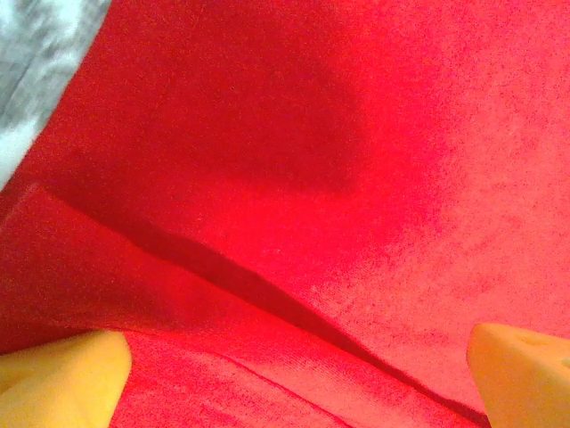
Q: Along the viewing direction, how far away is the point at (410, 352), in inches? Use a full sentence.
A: The depth of the point at (410, 352) is 5.6 inches.
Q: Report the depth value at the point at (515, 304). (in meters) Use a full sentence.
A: The z-distance from the camera to the point at (515, 304) is 0.160 meters.
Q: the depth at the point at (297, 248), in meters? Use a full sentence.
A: From where the picture was taken, the point at (297, 248) is about 0.114 meters away.
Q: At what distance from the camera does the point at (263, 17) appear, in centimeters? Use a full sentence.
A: The point at (263, 17) lies at roughly 9.8 centimeters from the camera.
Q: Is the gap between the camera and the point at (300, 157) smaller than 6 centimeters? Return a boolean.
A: false
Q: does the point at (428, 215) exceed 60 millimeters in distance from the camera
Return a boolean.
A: true
